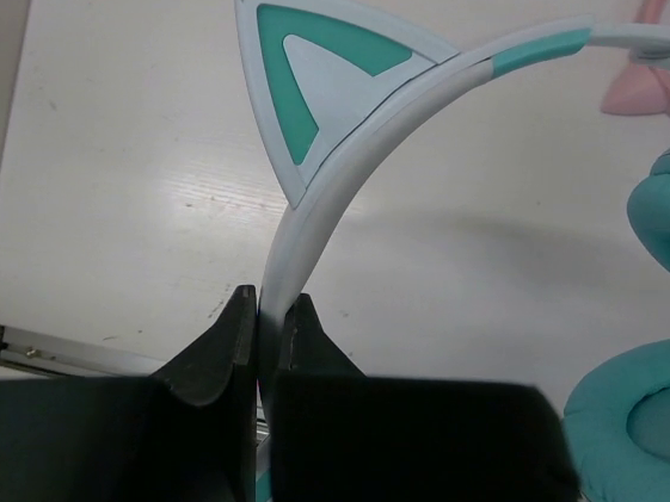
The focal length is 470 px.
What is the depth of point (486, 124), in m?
0.448
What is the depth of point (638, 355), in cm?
16.3
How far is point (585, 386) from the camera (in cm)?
16.5
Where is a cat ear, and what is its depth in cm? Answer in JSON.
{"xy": [635, 92], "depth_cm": 42.0}
